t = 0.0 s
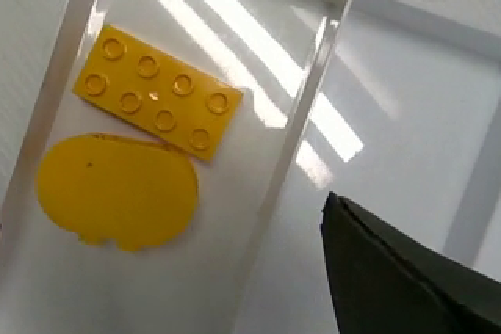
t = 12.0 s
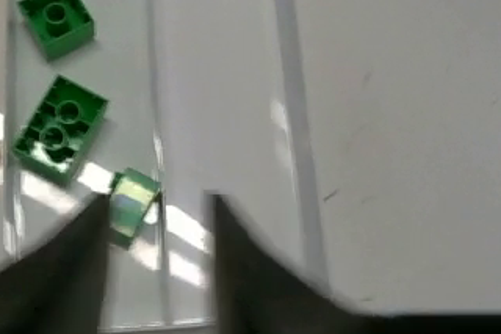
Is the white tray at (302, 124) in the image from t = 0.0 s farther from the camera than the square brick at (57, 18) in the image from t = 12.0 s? No
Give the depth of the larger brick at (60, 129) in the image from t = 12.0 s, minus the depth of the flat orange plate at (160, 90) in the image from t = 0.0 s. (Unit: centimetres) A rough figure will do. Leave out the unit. 7
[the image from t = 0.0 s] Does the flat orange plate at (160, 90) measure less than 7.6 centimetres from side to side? Yes
